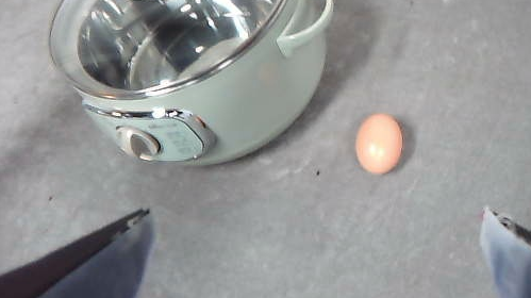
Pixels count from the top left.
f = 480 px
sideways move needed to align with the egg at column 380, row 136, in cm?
Estimate: 4.7 centimeters to the right.
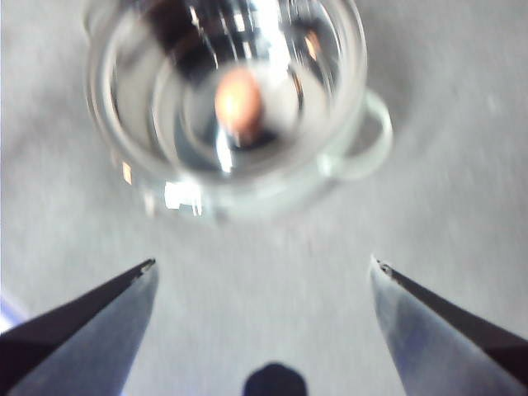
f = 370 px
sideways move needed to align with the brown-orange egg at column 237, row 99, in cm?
Estimate: 3.3 centimeters to the left.
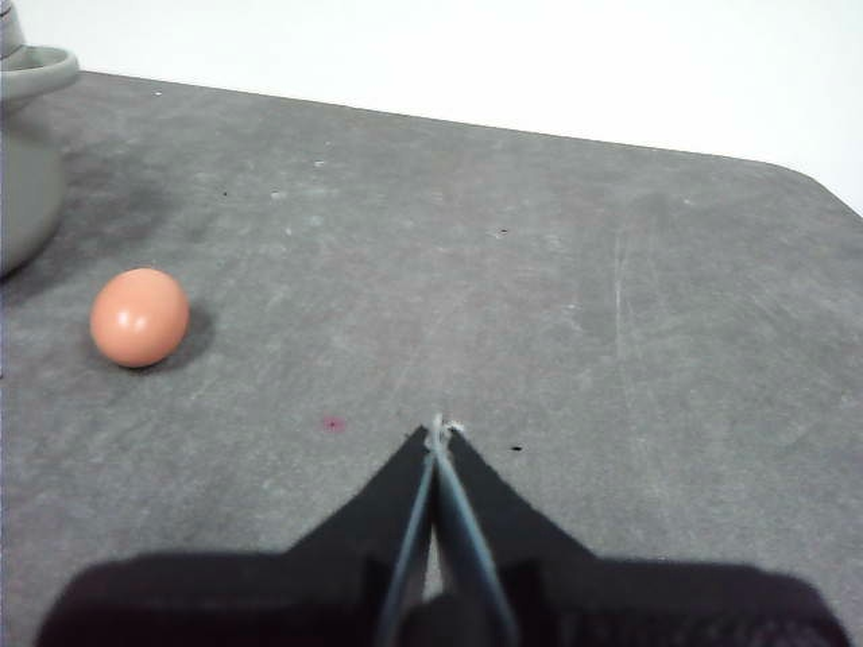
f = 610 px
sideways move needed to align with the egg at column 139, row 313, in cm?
Estimate: 14.2 centimeters to the left.
